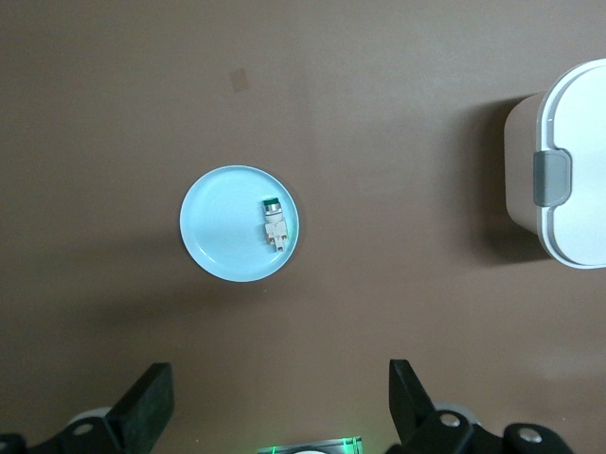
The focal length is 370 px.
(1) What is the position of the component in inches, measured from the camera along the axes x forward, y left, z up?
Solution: (21.5, 1.8, 0.4)
